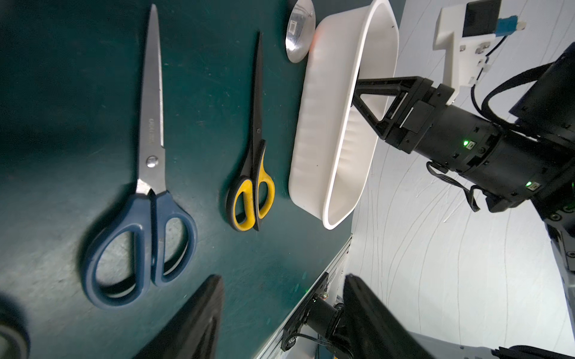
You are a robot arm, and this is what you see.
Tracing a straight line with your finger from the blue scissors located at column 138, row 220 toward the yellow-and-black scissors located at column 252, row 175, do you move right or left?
Right.
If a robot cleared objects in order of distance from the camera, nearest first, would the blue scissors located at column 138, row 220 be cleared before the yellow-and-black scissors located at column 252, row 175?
Yes.
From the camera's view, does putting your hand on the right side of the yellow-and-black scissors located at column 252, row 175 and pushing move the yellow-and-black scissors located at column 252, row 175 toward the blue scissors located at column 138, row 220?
Yes.
